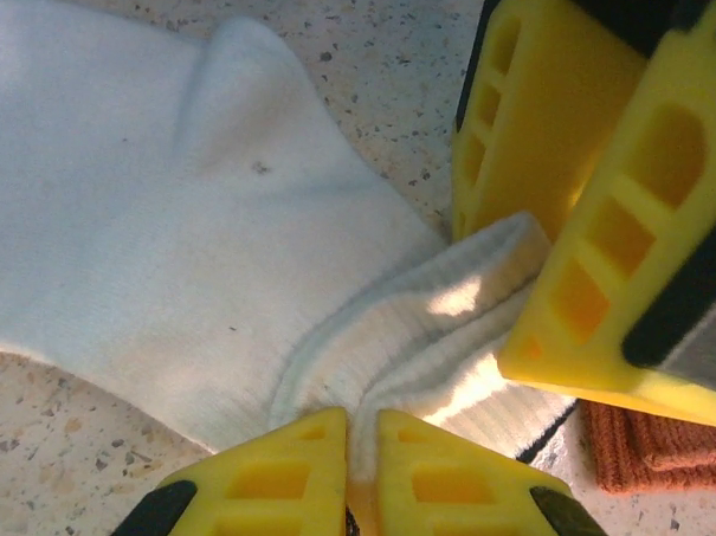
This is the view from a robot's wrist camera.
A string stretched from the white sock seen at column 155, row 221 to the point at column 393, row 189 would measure 2.3 inches.
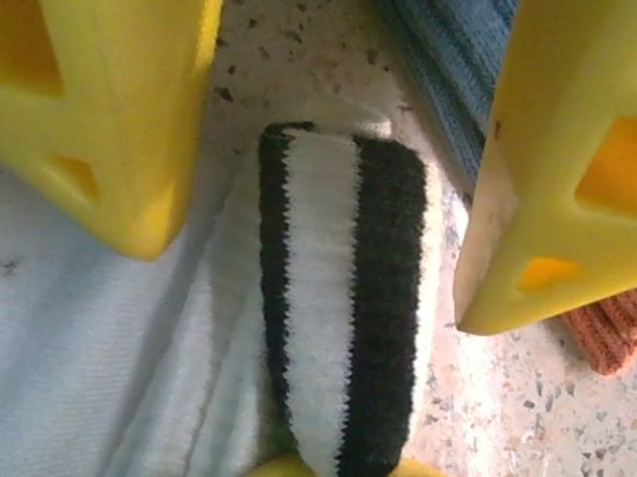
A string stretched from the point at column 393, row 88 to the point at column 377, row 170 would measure 1.6 inches.
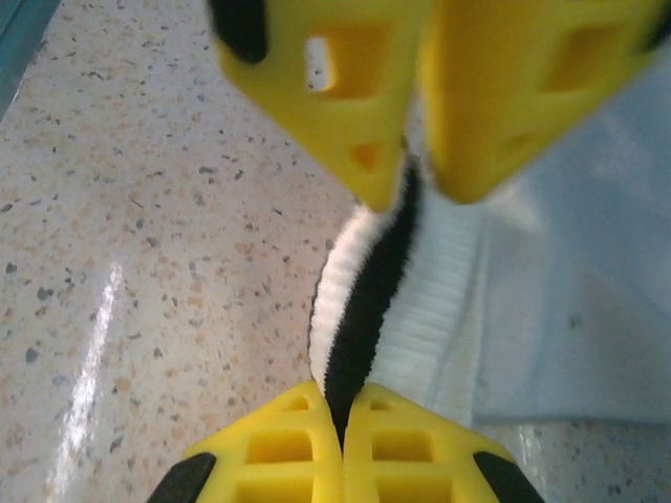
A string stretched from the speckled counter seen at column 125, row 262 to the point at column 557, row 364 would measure 5.1 inches.
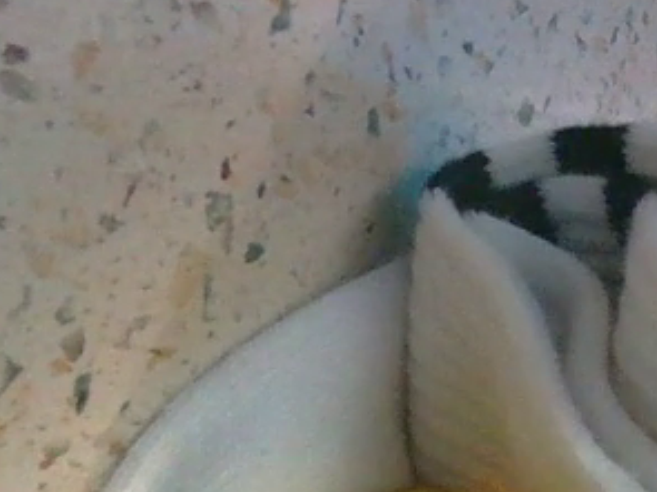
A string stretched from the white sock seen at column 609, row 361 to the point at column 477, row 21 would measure 1.6 inches.
